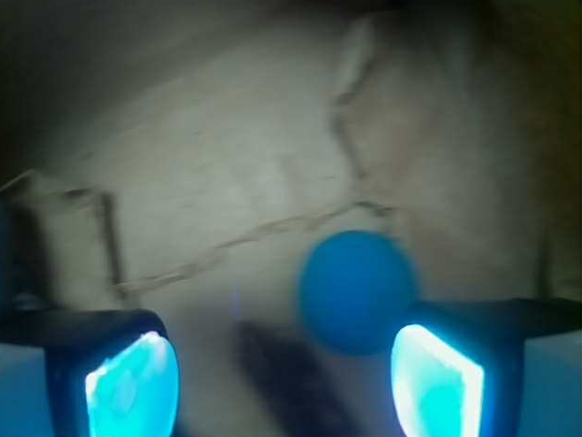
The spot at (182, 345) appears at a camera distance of 0.113 metres.
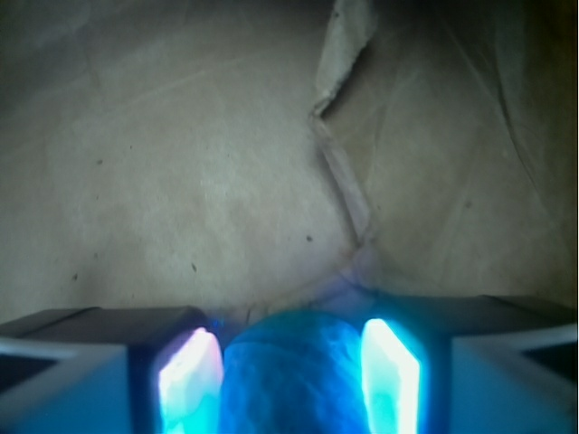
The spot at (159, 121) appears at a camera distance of 0.076 metres.
